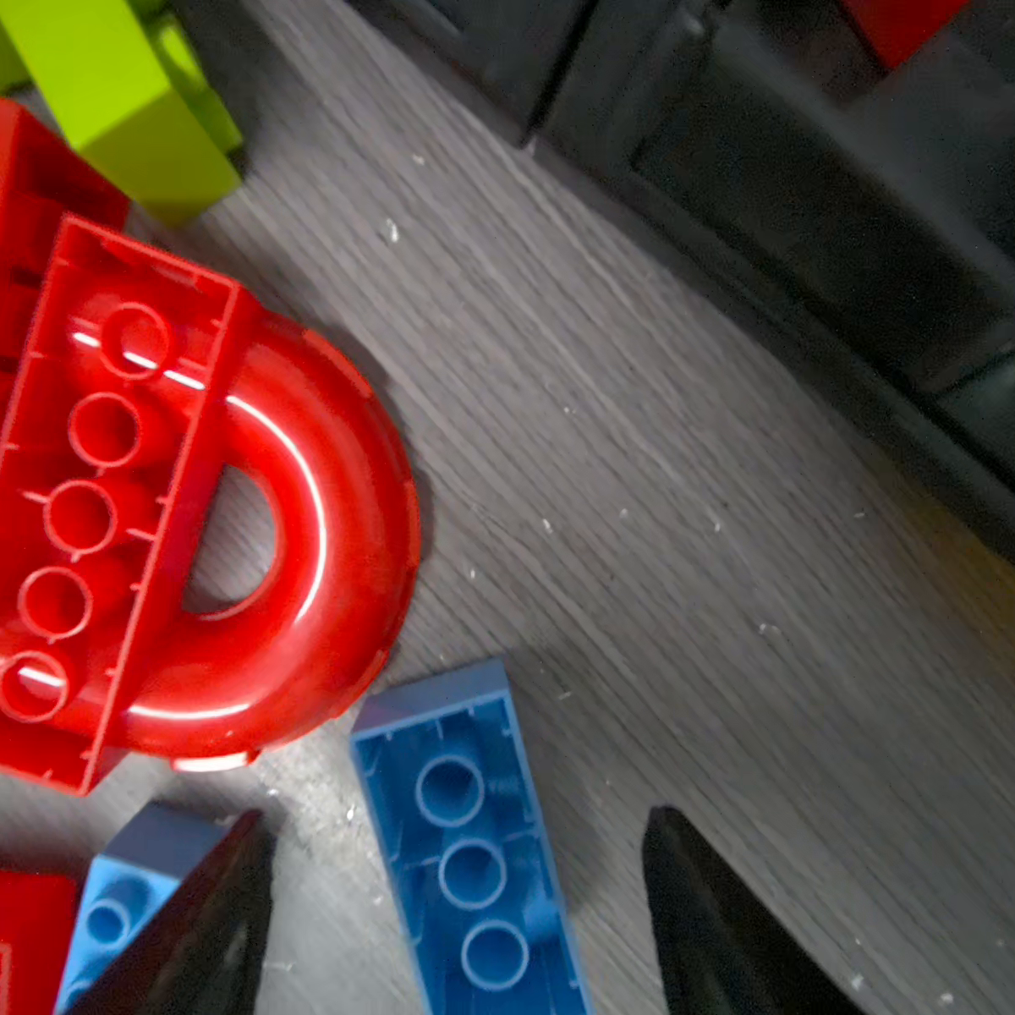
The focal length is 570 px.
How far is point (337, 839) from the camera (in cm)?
13.3
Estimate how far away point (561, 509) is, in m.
0.13
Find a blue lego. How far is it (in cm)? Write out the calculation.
Pixel: (466, 844)
Edges: (389, 874), (547, 834)
Span in pixels = sqrt((547 - 389)^2 + (874 - 834)^2) = 163 px
Physical span: about 3.2 cm
Distance from the camera = focal length * physical span / span in pixels = 570 * 3.2 / 163 = 11.2 cm
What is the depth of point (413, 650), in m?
0.13
